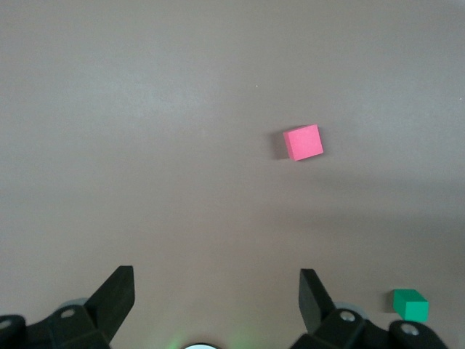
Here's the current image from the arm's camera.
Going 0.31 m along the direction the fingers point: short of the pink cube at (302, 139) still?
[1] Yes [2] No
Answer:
[1] Yes
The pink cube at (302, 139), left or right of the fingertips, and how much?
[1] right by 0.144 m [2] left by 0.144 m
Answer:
[1] right by 0.144 m
